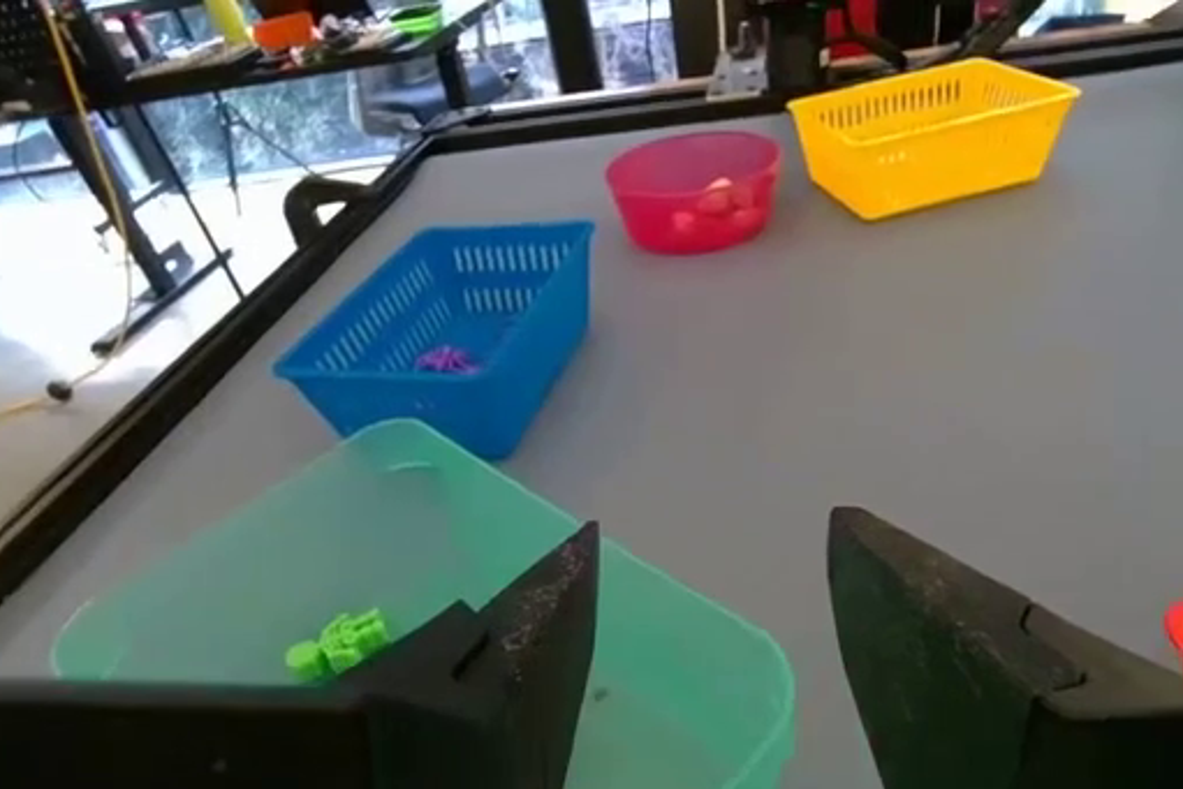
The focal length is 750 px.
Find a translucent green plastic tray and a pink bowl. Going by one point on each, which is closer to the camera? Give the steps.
Translucent green plastic tray: pixel (397, 531), depth ≈ 28.9 cm
Pink bowl: pixel (674, 211), depth ≈ 46.6 cm
Comparison: 28.9 < 46.6
Closer to the camera: translucent green plastic tray
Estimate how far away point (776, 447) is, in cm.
32.4
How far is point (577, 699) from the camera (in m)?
0.073
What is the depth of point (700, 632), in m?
0.192
